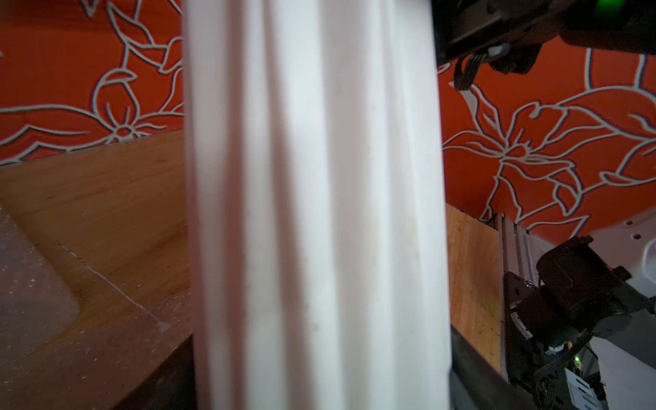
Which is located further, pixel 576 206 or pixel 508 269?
pixel 576 206

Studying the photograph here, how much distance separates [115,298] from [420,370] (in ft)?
1.064

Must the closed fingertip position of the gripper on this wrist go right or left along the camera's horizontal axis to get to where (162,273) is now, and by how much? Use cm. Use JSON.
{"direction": "left", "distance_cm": 20.7}

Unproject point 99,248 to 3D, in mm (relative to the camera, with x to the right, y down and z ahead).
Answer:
(-288, 58, 283)

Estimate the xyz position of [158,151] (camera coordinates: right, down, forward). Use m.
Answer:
(-0.342, -0.087, 0.452)

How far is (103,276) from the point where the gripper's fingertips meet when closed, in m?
0.311

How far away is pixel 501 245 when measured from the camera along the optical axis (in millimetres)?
498

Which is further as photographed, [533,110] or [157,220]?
[533,110]

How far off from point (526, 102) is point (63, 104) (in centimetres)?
85.5

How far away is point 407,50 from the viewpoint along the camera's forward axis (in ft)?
0.202

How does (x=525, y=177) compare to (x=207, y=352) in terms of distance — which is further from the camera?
(x=525, y=177)

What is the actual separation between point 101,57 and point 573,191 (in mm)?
945

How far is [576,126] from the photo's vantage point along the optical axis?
1.492 ft

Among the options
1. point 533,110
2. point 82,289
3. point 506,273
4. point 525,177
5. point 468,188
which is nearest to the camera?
point 82,289

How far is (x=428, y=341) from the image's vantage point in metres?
0.063

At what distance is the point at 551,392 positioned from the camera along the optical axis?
0.278 metres

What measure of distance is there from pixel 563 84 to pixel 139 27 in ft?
2.615

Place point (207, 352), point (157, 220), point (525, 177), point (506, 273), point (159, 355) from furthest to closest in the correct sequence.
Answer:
1. point (525, 177)
2. point (506, 273)
3. point (157, 220)
4. point (159, 355)
5. point (207, 352)

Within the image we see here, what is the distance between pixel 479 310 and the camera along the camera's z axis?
13.95 inches

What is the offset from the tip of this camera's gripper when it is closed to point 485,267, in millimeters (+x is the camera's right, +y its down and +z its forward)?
(289, 72, 336)

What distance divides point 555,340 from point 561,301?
0.056 metres

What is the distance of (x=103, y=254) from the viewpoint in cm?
27.9

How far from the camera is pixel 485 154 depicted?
0.562 m

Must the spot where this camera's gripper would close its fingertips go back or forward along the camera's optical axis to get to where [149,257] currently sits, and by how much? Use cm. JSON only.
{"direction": "forward", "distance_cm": 19.5}

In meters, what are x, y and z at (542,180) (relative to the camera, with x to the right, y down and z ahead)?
(0.478, -0.037, 0.521)

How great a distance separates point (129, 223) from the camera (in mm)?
318

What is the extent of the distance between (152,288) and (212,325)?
0.915 feet
